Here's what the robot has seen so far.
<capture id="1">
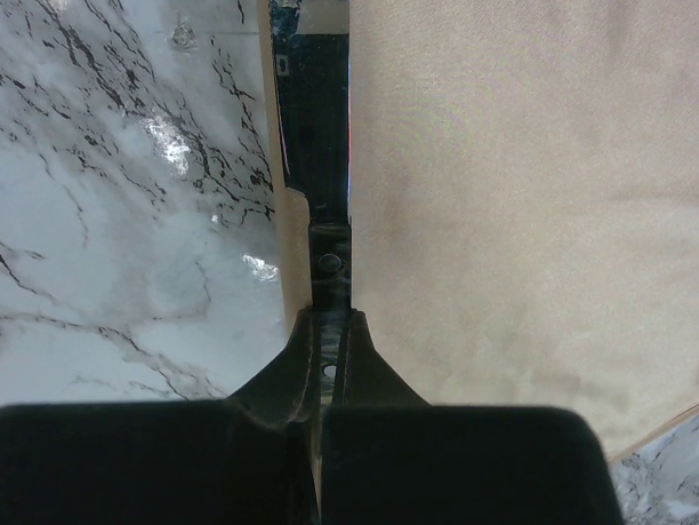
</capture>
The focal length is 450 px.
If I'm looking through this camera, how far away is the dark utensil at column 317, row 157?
11.3 cm.
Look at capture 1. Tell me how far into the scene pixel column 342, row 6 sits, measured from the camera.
9.7 cm.
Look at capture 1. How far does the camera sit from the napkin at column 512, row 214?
15.6 cm.
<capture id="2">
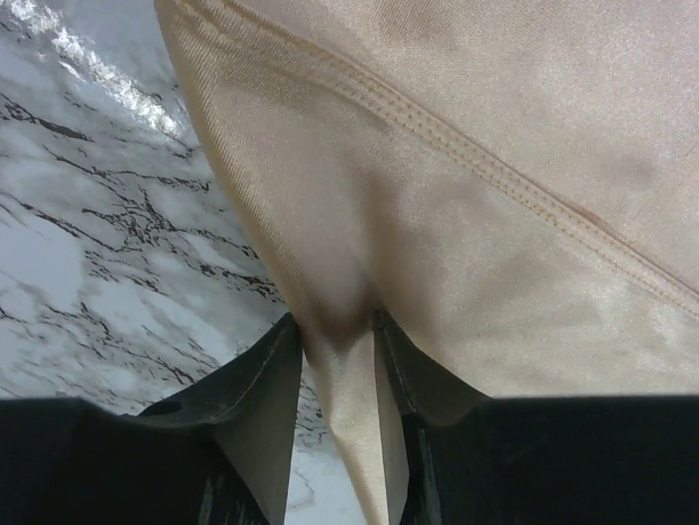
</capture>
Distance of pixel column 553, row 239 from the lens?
13.6 cm.
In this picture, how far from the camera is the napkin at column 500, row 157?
12.4 cm.
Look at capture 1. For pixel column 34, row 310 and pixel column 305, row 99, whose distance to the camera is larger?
Pixel column 34, row 310.
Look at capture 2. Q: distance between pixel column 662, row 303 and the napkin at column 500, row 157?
8.4 cm.
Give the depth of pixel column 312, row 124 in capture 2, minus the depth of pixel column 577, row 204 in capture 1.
-3.9 cm.
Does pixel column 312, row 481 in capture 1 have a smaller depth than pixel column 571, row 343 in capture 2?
Yes.
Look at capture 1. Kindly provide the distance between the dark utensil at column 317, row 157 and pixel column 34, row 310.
10.9 cm.
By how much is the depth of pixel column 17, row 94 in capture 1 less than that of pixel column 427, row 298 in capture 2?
3.3 cm.
